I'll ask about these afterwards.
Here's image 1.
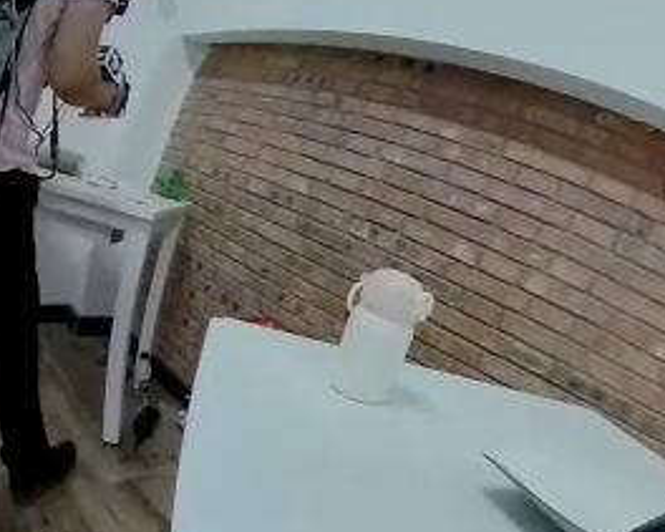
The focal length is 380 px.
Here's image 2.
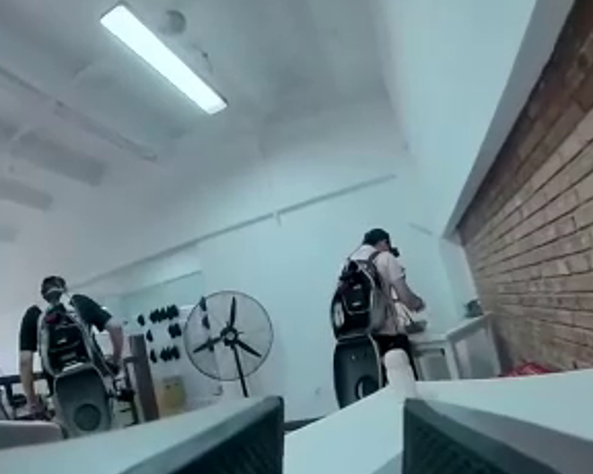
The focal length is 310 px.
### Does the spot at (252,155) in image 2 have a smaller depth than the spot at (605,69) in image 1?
no

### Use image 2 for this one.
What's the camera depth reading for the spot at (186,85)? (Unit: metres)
about 2.275 metres

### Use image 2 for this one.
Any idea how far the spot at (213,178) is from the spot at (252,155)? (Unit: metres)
about 0.538 metres

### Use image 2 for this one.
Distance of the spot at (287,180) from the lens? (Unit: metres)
about 3.227 metres

